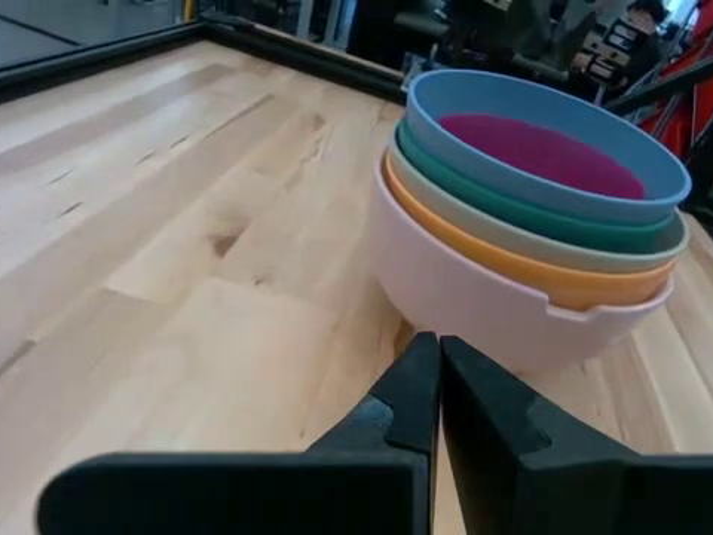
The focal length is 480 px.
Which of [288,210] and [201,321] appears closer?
[201,321]

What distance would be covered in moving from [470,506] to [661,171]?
24.1 cm

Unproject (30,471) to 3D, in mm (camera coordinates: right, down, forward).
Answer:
(-124, 78, 193)

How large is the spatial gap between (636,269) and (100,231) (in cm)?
30.9

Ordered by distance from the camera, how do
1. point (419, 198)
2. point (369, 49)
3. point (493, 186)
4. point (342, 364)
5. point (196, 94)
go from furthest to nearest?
point (369, 49), point (196, 94), point (342, 364), point (419, 198), point (493, 186)

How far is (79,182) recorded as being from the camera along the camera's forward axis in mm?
352

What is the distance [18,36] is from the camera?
2.831 meters

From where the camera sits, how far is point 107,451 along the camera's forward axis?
207 millimetres

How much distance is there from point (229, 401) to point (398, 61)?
2.964 feet

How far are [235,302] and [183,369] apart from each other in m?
0.056

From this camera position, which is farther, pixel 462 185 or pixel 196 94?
pixel 196 94

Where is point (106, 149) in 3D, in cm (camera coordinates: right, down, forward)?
(-19.7, -9.4, 39.8)

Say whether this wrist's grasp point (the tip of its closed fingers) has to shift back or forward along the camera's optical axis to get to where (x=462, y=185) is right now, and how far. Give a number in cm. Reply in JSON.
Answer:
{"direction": "forward", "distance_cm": 10.4}

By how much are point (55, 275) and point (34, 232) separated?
4.3 centimetres

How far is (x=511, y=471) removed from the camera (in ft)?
0.194

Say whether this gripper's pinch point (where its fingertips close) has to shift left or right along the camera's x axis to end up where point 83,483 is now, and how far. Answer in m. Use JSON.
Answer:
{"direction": "left", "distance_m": 0.039}

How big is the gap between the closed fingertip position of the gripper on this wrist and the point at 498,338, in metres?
0.137

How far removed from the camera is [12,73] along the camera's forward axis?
0.426 m

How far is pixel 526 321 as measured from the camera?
0.727ft

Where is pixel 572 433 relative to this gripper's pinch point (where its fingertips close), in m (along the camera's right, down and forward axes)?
(0.009, 0.001, -0.048)

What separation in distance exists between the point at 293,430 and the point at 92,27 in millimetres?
3827

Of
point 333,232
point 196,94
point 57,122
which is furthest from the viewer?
point 196,94

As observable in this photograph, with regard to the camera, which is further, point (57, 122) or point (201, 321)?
point (57, 122)

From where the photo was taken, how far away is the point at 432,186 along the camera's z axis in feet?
0.713

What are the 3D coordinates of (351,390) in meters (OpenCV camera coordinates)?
(-0.002, 0.066, 0.259)

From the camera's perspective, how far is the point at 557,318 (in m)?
0.217

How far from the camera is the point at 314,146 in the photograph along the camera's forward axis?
1.636ft
